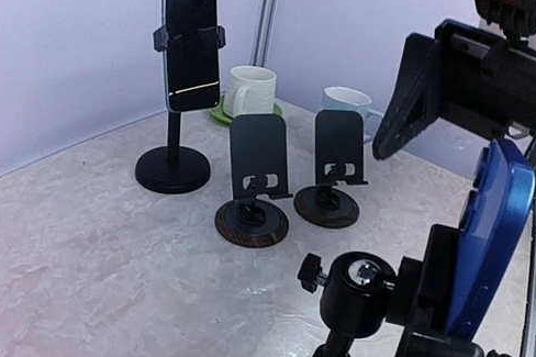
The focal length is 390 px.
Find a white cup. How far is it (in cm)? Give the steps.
Position in the image: (250, 92)
Edge pixels: (228, 90), (274, 95)
Apparent size = √((274 − 228)² + (95 − 90)²) = 46 px
Physical size ≈ 8.8 cm
Depth = focal length × physical size ÷ apparent size = 390 × 8.8 ÷ 46 = 74.6 cm
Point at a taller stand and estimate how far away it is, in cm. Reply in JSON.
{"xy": [170, 169], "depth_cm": 52.6}
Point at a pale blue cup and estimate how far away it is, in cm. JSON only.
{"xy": [338, 98], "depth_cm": 64.7}
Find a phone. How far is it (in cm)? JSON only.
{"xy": [190, 10], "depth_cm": 39.4}
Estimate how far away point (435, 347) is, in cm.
10.1
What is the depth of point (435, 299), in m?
0.12
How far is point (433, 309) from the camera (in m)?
0.12
